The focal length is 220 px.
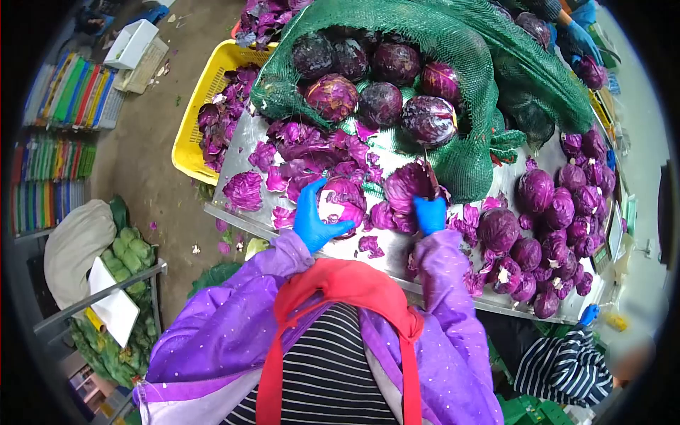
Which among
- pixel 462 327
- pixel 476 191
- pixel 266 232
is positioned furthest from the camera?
pixel 266 232

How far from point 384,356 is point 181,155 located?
3.201 ft

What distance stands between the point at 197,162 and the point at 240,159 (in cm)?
48.8

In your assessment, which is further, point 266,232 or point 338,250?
point 338,250

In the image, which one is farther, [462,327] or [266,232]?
[266,232]

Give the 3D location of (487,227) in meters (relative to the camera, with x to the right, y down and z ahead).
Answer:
(0.359, 0.032, 0.454)

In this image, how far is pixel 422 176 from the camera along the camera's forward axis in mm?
447

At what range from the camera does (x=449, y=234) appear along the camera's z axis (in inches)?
14.93

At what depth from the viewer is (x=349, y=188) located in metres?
0.42

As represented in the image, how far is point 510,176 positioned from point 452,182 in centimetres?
27.7

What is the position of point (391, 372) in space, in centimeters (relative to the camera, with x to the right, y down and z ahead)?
(4.8, 15.3, 16.8)

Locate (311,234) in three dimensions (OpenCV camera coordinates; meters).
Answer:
(-0.056, 0.036, 0.390)

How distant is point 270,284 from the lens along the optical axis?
28.7 centimetres

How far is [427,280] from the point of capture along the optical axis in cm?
38.4

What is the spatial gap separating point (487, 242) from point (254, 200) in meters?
0.58

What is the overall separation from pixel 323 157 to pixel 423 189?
22.9 centimetres

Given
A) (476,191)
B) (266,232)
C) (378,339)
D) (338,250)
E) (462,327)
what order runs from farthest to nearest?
1. (338,250)
2. (266,232)
3. (476,191)
4. (462,327)
5. (378,339)

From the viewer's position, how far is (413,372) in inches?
6.76

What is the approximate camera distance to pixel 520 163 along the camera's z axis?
1.643 feet

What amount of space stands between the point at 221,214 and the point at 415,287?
509 millimetres

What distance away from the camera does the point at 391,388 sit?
0.15 meters

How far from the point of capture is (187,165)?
28.95 inches
